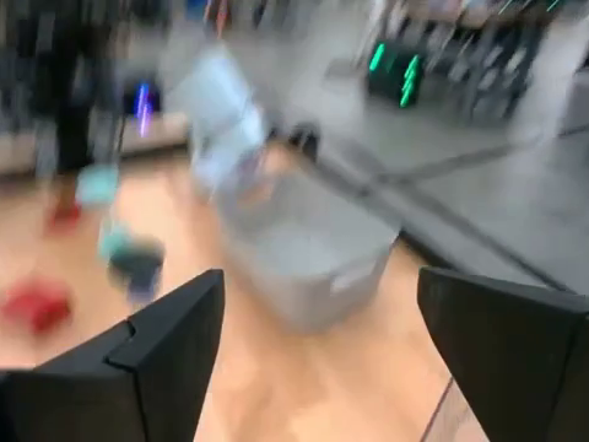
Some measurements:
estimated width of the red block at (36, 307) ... 63 mm.
